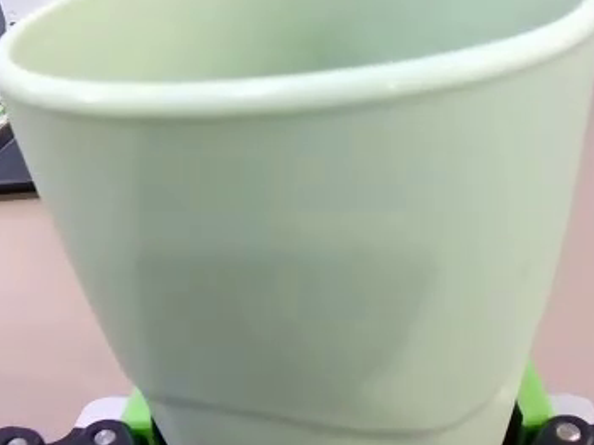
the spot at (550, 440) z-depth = 9.5 centimetres
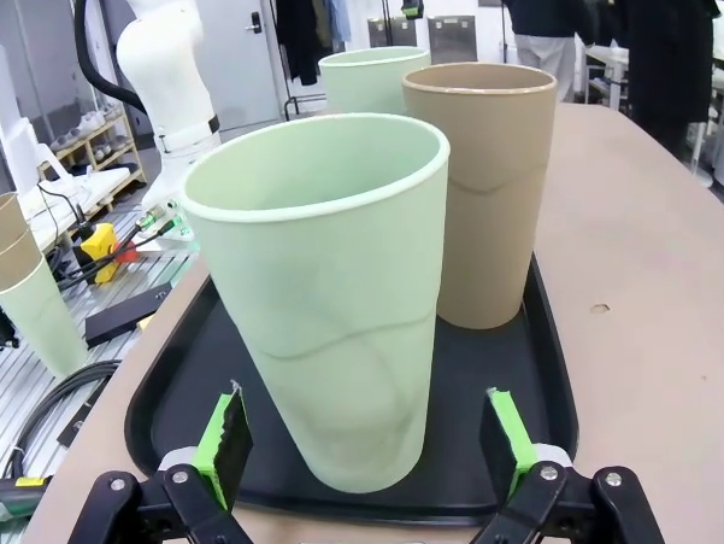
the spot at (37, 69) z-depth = 222.4 centimetres
